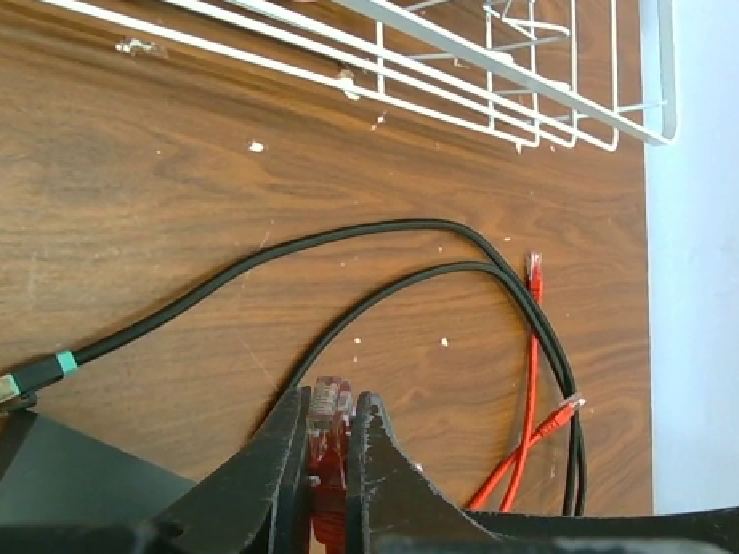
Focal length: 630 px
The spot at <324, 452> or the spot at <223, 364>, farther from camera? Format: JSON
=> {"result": "spot at <223, 364>"}
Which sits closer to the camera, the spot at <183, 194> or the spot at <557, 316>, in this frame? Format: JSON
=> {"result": "spot at <183, 194>"}
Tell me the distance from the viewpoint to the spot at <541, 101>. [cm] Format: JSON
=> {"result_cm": 52.9}
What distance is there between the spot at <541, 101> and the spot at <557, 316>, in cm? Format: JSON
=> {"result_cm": 18.1}
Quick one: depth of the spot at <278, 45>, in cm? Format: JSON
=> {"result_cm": 32.6}
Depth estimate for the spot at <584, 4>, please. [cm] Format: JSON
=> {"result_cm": 59.8}
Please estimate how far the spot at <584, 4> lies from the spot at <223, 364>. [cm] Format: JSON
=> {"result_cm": 50.7}
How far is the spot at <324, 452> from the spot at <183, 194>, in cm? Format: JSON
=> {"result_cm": 19.5}
